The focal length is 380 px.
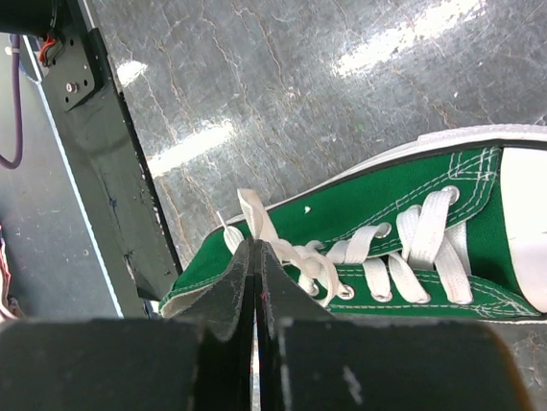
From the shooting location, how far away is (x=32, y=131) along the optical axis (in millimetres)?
436

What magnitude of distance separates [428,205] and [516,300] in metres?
0.051

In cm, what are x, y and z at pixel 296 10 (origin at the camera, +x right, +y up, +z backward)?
(1.4, 11.9, -22.5)

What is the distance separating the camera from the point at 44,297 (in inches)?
20.58

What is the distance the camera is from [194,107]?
11.39 inches

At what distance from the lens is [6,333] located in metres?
0.033

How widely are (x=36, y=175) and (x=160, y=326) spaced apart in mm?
508

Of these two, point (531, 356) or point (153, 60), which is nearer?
point (531, 356)

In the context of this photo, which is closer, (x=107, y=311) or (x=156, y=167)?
(x=156, y=167)

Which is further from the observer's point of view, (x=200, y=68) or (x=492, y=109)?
(x=200, y=68)

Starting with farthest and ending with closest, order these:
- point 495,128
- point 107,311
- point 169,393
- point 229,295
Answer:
point 107,311, point 495,128, point 229,295, point 169,393

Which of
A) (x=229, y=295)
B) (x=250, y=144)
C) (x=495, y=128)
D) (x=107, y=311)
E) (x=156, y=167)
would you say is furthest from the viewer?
(x=107, y=311)

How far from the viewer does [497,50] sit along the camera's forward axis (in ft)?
0.578

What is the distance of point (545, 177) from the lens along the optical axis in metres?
0.148

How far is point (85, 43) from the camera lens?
335mm

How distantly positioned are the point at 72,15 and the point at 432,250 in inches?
14.12

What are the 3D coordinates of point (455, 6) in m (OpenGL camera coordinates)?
(0.088, 0.096, -0.181)

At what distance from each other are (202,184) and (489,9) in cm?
21.7

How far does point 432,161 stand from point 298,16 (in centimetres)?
12.1

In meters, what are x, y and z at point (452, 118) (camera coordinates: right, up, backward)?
(0.092, 0.045, -0.194)

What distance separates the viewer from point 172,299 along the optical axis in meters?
0.240

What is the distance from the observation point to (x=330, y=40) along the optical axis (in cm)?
21.8

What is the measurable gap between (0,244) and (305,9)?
0.578 m
